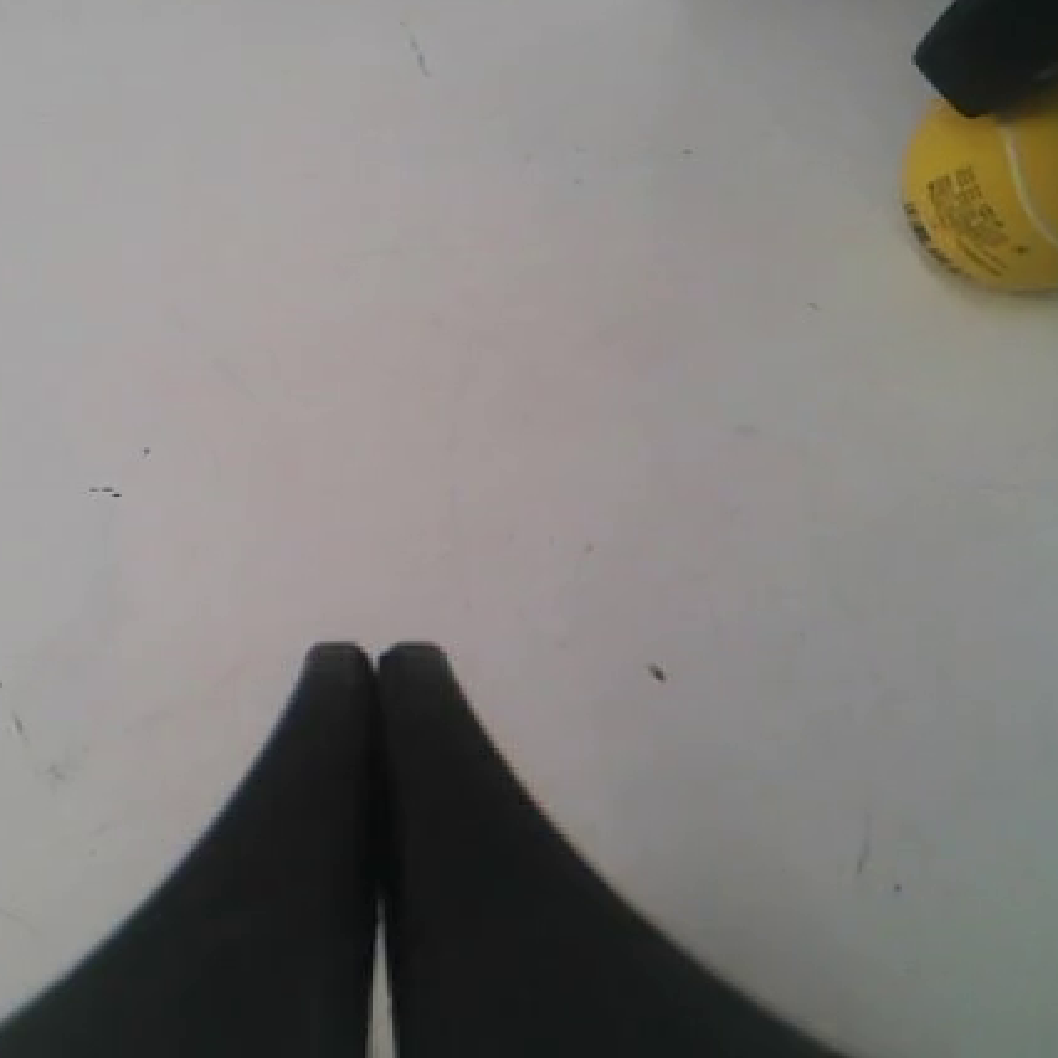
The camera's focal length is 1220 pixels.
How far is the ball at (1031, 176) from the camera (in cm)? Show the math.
True span ≈ 4.5 cm
Edge pixels: (1018, 107), (1052, 288)
Span in the image = sqrt((1052 - 1018)^2 + (288 - 107)^2) = 184 px
Distance = focal length * true span / span in the image = 1220 * 4.5 / 184 = 29.8 cm
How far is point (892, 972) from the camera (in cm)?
19.8
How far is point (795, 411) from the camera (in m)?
0.289
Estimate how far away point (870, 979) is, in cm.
19.7
